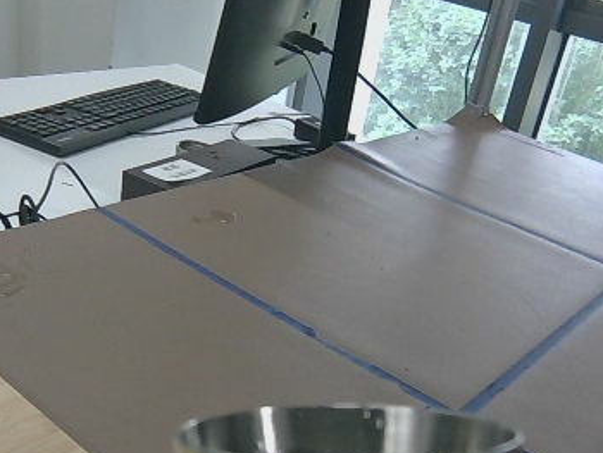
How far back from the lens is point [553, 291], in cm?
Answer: 79.3 centimeters
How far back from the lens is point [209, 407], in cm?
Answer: 51.7 centimeters
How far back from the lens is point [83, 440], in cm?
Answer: 46.6 centimeters
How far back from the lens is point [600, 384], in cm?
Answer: 64.4 centimeters
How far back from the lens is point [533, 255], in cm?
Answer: 86.8 centimeters
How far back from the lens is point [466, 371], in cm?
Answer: 62.4 centimeters
